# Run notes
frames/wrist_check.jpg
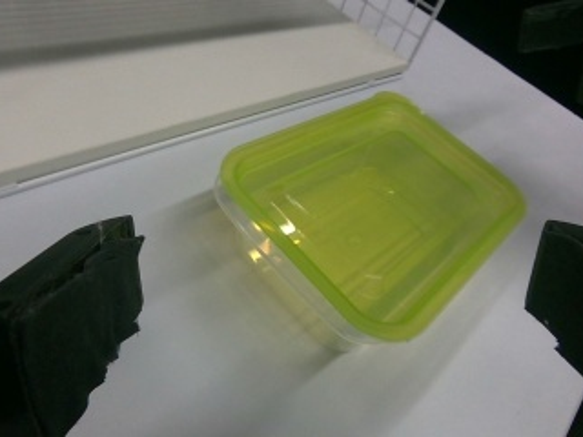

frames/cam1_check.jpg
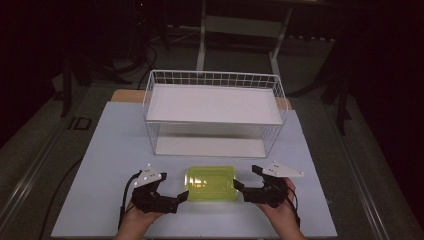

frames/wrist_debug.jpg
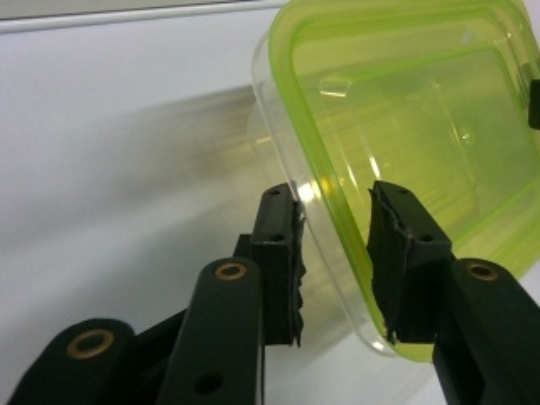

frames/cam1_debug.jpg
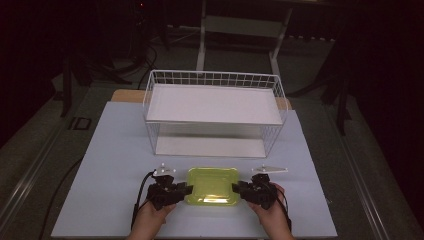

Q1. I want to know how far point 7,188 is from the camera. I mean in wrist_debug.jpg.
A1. roughly 0.127 m

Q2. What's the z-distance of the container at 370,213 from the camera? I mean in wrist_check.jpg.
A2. roughly 0.252 m

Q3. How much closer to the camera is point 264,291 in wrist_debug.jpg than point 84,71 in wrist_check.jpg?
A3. 0.166 m

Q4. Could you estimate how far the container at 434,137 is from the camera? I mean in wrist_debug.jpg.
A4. roughly 0.187 m

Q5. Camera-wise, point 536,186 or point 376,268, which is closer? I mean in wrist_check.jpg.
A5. point 376,268

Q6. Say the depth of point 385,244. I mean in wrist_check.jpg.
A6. roughly 0.239 m

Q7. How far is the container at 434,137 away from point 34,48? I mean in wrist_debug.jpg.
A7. roughly 0.185 m

